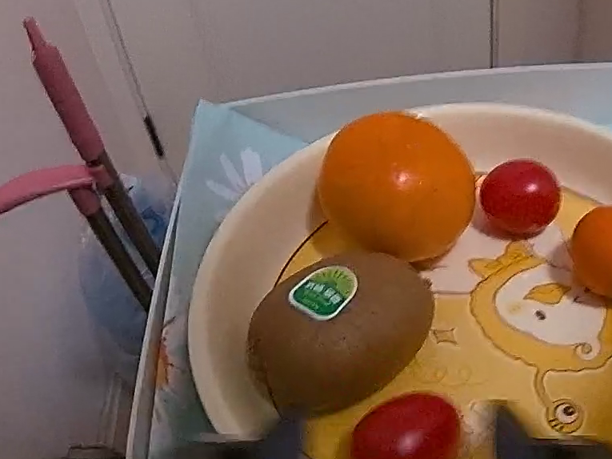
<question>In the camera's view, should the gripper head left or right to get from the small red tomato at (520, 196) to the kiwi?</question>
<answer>left</answer>
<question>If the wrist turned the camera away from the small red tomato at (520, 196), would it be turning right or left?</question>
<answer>left</answer>
